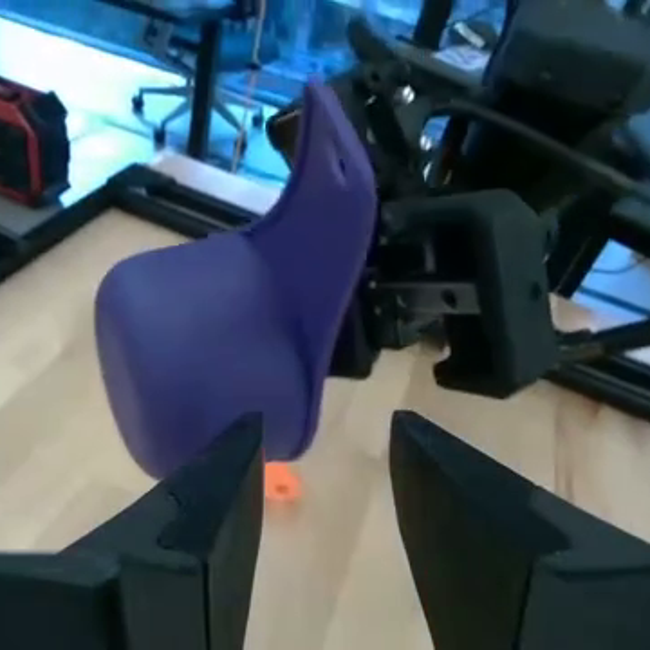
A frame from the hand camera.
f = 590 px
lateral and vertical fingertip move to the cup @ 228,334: Left 2.2 centimetres / up 0.1 centimetres.
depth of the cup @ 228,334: 15.6 centimetres.
